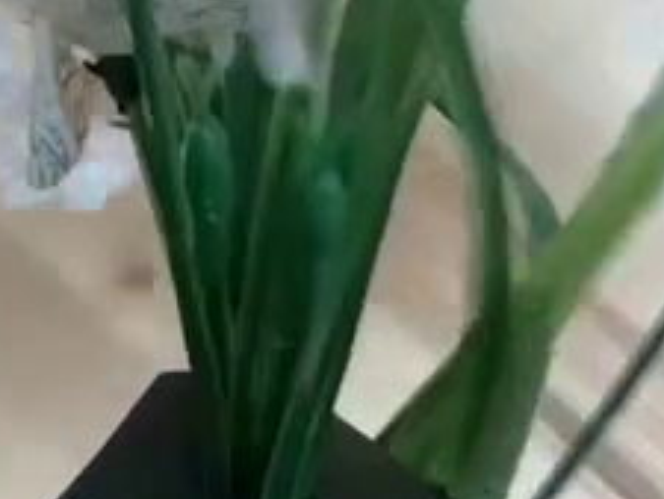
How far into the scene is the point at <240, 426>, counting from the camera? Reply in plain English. The point at <240, 426> sits about 9.4cm away.
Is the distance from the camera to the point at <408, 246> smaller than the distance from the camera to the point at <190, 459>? no
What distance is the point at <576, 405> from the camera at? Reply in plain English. 19.2cm or so.
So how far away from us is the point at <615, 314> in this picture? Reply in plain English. Looks like 18.8cm.
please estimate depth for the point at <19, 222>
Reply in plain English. 17.5cm, roughly.
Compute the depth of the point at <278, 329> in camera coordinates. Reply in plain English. Estimated at 9.8cm.
